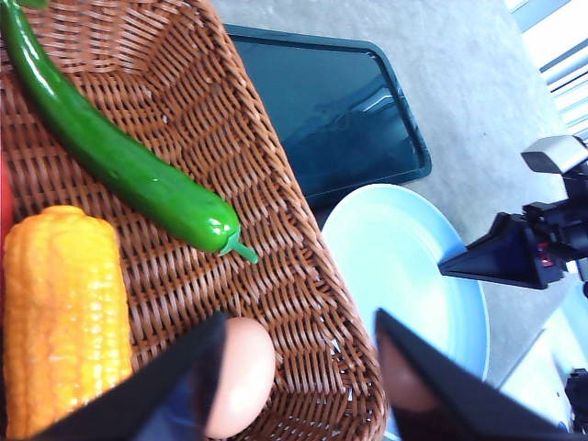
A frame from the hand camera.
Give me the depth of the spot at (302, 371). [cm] 26 centimetres
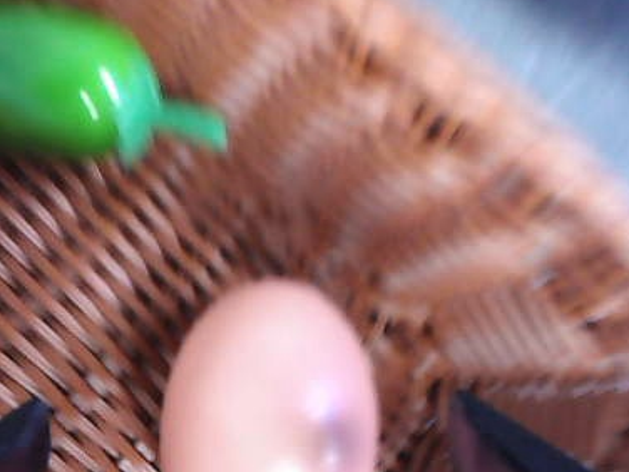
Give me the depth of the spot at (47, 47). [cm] 15 centimetres
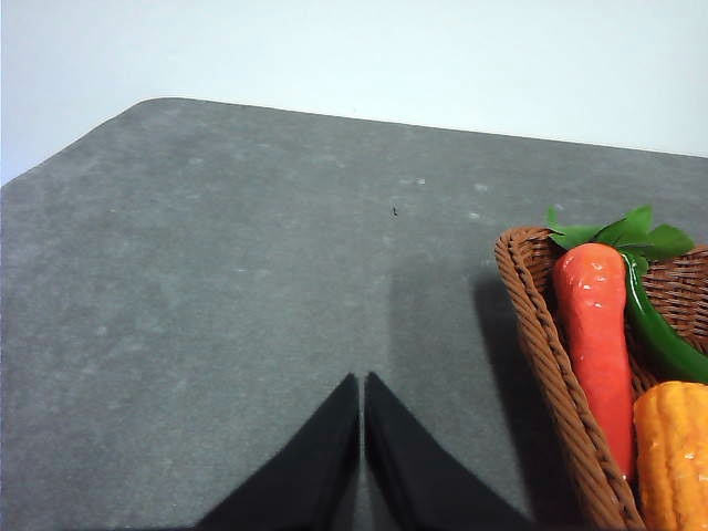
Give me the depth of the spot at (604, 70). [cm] 68 centimetres
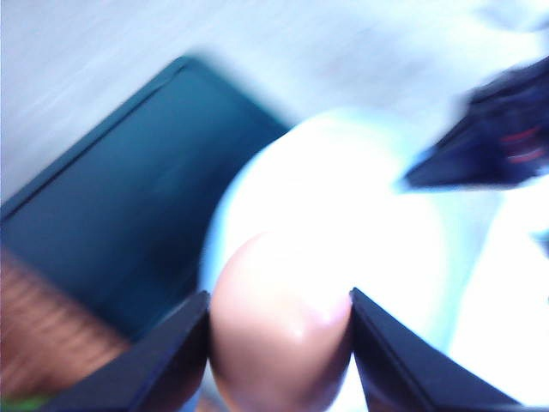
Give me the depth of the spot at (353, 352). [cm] 11 centimetres
